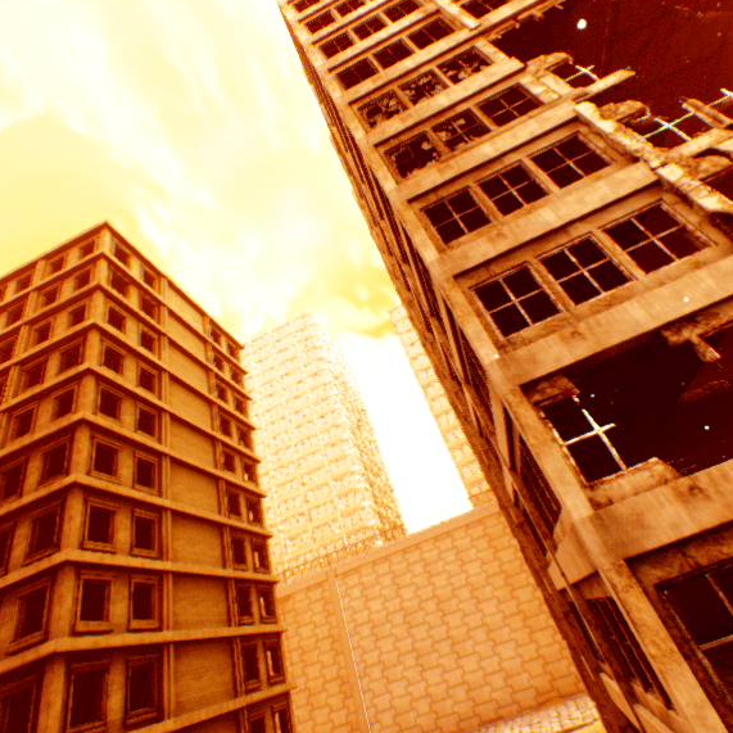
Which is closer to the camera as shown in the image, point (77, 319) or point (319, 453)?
point (77, 319)

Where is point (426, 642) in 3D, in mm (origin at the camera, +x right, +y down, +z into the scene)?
(6495, 29738, 43616)

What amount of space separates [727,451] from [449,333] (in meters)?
16.4

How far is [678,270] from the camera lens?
755cm

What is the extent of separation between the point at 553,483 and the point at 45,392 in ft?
77.2

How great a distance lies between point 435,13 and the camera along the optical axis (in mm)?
15434

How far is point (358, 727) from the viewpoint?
41.9 m

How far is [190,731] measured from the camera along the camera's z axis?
16.9 m

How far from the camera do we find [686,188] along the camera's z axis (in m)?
8.15

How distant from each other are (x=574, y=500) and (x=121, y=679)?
1808cm

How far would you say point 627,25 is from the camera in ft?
49.2

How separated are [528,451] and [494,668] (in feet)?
145

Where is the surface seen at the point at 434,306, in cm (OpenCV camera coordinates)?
(228, -200, 1378)

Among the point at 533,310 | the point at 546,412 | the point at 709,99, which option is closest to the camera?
the point at 546,412

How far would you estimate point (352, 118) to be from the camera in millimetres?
13583

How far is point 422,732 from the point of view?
40.1 m

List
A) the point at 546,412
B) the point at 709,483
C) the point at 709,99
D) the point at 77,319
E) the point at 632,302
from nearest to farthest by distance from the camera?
the point at 709,483, the point at 632,302, the point at 546,412, the point at 709,99, the point at 77,319

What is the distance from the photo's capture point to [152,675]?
16454 millimetres

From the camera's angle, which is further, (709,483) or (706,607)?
(706,607)

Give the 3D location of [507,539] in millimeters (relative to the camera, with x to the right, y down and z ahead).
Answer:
(15937, 19605, 45914)

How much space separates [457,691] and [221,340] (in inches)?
1636

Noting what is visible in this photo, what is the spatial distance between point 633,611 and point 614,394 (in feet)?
18.9

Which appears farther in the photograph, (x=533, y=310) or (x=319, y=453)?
(x=319, y=453)
